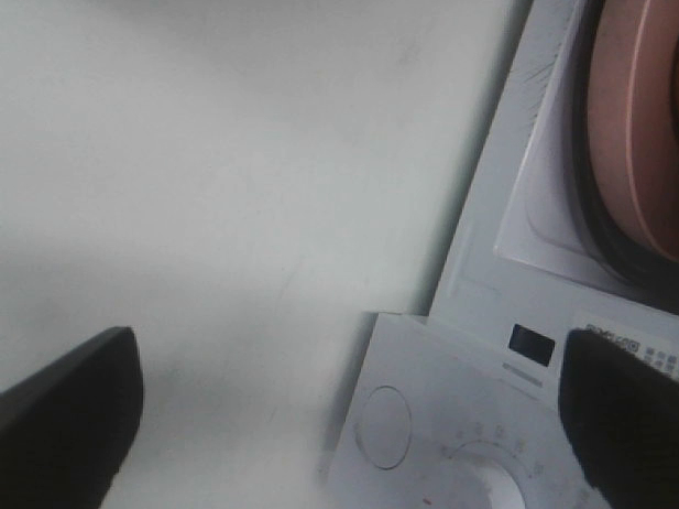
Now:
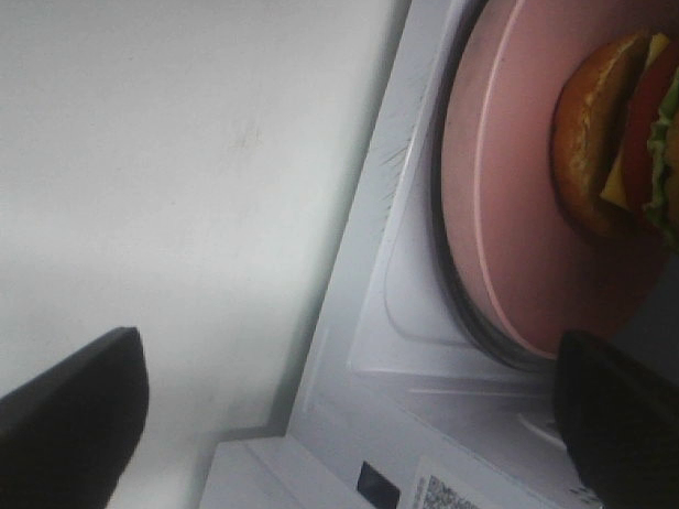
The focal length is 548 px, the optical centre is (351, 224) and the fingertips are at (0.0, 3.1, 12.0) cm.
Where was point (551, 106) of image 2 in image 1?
[676, 37]
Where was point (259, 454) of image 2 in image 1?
[412, 324]
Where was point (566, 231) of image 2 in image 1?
out of view
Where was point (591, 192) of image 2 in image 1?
out of view
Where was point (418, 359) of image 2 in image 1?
[550, 257]
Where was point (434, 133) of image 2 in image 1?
[578, 53]
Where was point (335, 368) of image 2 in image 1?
[480, 254]
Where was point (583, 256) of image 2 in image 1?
out of view
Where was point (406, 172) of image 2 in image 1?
[552, 85]
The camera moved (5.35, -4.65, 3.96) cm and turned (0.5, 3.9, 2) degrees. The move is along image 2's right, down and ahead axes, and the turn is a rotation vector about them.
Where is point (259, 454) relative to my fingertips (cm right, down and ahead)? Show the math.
Same point in image 1: (412, 324)
Lens distortion: small
Without the rotation = (412, 324) rotated by (-0.5, -3.9, -2) degrees = (378, 327)
Disparity in y = 327 - 454 = -127 px
Pixels from centre = 327 - 224 = 103 px
Depth = (focal length * move down - pixels from centre * move ahead) / disparity = (548 * (-4.65) - 103 * 3.96) / (-127) = (-2548.2 - 407.88) / (-127) = -2956.08 / (-127) = 23.3 cm
Right of the camera = (x - centre x) * depth / focal length = (259 - 351) * 23.3 / 548 = -3.9 cm
Down from the camera = (y - centre y) * depth / focal length = (454 - 224) * 23.3 / 548 = 9.8 cm
Offset = (right, down, depth) - fingertips = (-3.9, 9.8, 23.3) - (0.0, 3.1, 12.0) = (-3.9, 6.7, 11.3) cm
Between the fingers? no
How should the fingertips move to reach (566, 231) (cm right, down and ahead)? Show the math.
Same point in image 1: out of view, so can't triangulate
Depth by eye ~ 30.7 cm
Right of the camera = (x - centre x) * depth / focal length = (566 - 351) * 30.7 / 548 = 12.0 cm
Down from the camera = (y - centre y) * depth / focal length = (231 - 224) * 30.7 / 548 = 0.4 cm
Offset = (right, down, depth) - fingertips = (12.0, 0.4, 30.7) - (0.0, 3.1, 12.0) = (12.0, -2.7, 18.7) cm
Between the fingers? no
